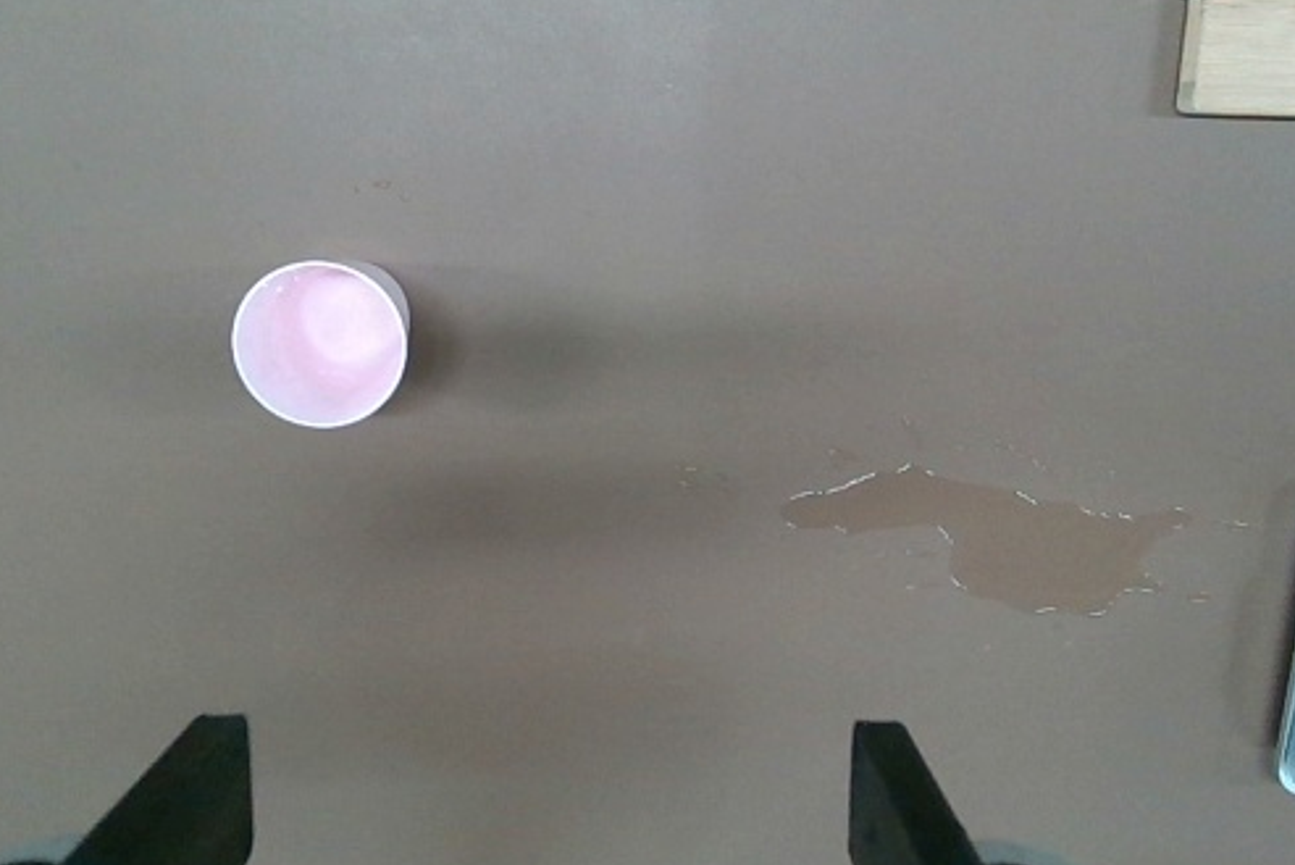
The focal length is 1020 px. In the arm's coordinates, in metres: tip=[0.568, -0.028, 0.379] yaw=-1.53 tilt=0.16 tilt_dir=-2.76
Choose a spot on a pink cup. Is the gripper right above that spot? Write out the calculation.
Pink cup: pixel (316, 327)
Where the gripper would land: (560, 300)
Error right in the image ≈ -0.127 m
Error up in the image ≈ -0.010 m
Image right, in the arm's axes = (cos(yaw), sin(yaw)) = (cos(-1.53), sin(-1.53)) = (0.041, -0.999)
Image up, in the arm's axes = (-sin(yaw), cos(yaw)) = (0.999, 0.041)
Move = error right * image right + error up * image up = -0.127 * (0.041, -0.999) + (-0.010) * (0.999, 0.041) = (-0.015, 0.126) m
Target = tip + move = (0.568, -0.028) + (-0.015, 0.126) = (0.553, 0.098) m
Length of the move = sqrt((-0.015)^2 + 0.126^2) = 0.127 m
Lined up (within 0.02 m)? 0.127 >= 0.02, so no
